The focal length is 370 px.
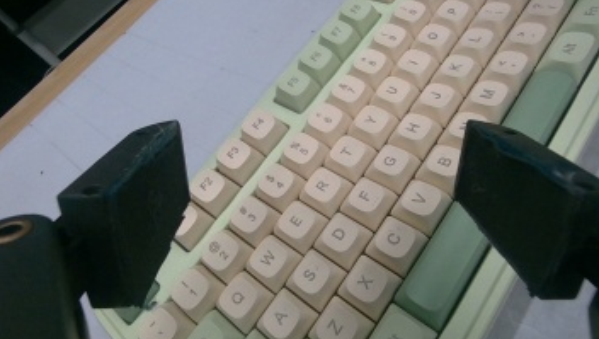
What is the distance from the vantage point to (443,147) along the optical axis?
150mm

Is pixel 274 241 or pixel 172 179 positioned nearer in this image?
pixel 172 179

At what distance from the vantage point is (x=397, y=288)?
13.4 centimetres

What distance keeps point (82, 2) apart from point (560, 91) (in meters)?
1.651

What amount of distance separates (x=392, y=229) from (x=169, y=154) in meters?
0.086

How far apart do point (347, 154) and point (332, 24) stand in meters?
0.080

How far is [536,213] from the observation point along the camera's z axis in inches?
2.98

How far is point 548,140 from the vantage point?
0.148m

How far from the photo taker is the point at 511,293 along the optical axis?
0.464 ft

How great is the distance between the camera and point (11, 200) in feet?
0.919

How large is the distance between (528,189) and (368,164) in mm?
86

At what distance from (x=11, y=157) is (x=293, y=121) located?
0.271 m

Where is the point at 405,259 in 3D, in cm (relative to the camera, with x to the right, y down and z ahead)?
(3.9, 3.3, 13.4)

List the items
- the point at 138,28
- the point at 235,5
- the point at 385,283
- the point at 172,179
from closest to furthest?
the point at 172,179 < the point at 385,283 < the point at 235,5 < the point at 138,28

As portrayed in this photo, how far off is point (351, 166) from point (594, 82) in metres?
0.107

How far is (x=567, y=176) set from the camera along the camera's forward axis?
0.071 metres

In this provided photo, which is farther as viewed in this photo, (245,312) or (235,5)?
(235,5)

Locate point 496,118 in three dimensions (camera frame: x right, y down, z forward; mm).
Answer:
(82, -21, 152)

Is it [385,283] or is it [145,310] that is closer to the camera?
[385,283]

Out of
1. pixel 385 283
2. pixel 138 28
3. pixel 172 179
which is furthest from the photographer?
pixel 138 28

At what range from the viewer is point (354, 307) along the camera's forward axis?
13.5 cm

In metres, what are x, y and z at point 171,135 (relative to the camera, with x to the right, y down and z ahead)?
(-0.033, -0.009, 0.096)

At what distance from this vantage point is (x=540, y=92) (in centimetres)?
14.9
